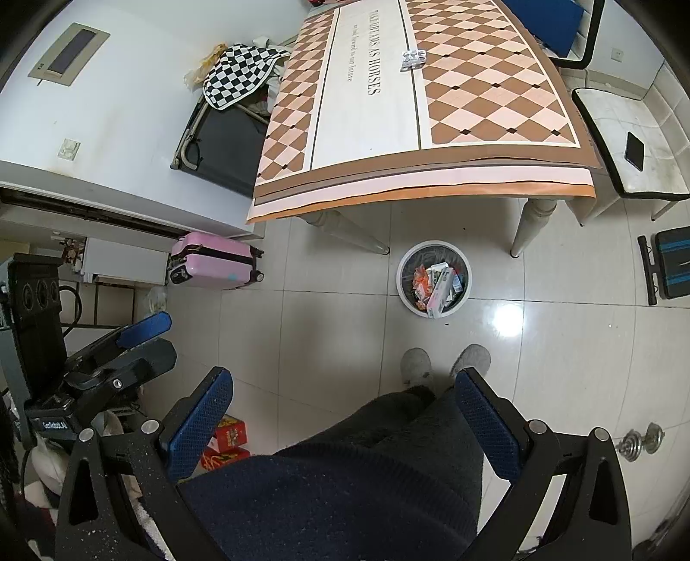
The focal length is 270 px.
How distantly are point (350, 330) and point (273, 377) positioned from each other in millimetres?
552

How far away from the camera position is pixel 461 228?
39.17 inches

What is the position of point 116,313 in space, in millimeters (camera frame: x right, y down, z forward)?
(-2806, 251, 2403)

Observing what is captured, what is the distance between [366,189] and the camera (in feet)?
1.390

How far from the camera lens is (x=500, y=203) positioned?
916mm

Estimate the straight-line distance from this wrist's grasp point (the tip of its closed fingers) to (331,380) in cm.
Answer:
115.1

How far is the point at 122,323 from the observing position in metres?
2.505

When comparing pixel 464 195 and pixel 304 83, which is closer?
pixel 464 195

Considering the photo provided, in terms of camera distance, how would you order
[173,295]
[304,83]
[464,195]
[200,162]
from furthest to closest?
[173,295], [200,162], [304,83], [464,195]

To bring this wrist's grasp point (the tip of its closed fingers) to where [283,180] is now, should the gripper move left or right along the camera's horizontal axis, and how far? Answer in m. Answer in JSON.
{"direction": "left", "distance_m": 0.126}

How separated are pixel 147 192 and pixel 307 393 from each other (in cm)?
123.3

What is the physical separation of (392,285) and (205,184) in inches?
40.53

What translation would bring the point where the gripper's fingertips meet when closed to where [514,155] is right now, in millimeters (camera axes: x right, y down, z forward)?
(262, -247, 172)

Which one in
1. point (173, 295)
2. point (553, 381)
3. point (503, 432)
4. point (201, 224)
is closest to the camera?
point (503, 432)

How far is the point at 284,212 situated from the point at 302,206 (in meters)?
0.049

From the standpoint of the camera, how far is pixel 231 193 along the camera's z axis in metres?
1.272

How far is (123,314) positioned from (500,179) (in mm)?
3741

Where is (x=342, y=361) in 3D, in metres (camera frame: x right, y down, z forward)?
(0.003, 0.315, 1.197)

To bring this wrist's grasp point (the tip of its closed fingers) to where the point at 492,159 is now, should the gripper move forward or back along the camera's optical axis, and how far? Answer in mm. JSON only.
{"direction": "forward", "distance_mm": 191}

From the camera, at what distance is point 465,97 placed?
337mm

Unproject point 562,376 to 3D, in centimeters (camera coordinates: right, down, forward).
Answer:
(87.0, 32.8, 73.8)

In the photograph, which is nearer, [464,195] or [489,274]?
[464,195]

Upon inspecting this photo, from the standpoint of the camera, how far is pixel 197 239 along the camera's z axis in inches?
44.31

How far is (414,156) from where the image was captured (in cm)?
38.4

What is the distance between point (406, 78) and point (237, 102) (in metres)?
0.984

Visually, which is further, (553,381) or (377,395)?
(377,395)

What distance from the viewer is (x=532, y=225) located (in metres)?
0.502
